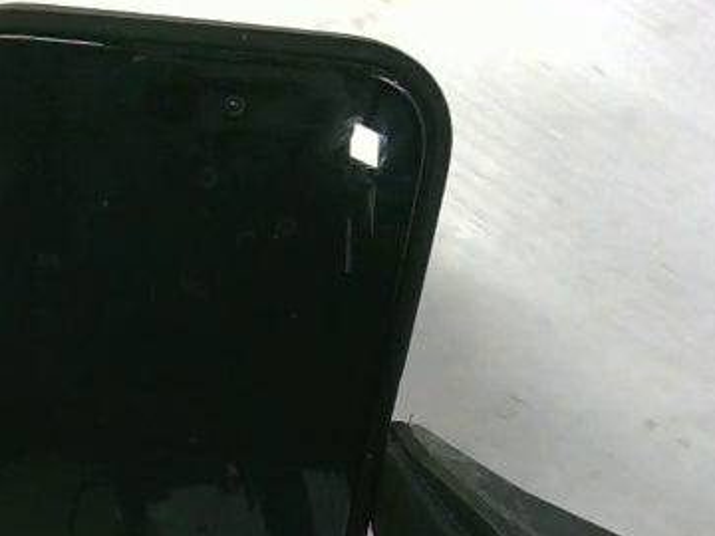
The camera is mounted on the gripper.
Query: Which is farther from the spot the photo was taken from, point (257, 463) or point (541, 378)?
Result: Point (541, 378)
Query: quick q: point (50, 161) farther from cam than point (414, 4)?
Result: No
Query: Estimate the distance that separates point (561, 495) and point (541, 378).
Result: 3.2 cm
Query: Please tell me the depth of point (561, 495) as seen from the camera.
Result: 24.1 cm
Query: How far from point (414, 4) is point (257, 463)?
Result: 15.0 cm
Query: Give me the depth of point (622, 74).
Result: 24.1 cm
